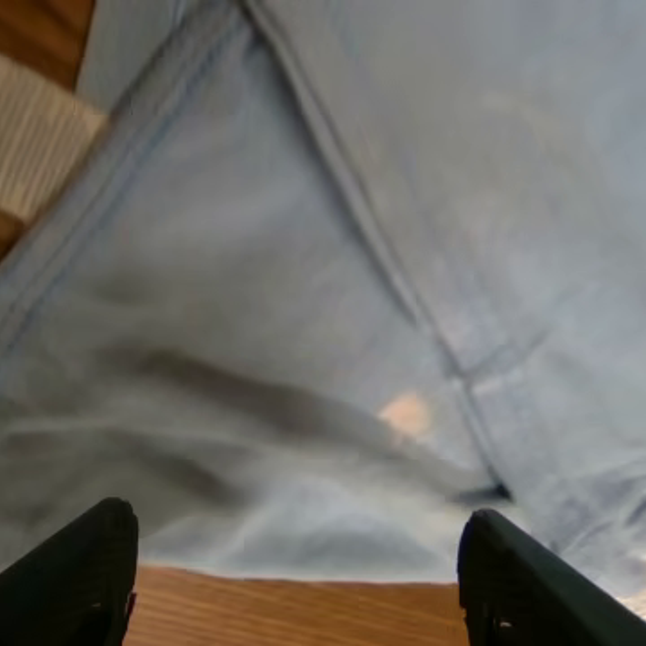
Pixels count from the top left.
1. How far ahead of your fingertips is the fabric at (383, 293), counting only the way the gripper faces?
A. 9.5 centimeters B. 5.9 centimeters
B
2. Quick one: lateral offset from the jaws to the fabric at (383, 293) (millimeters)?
right 20 millimeters
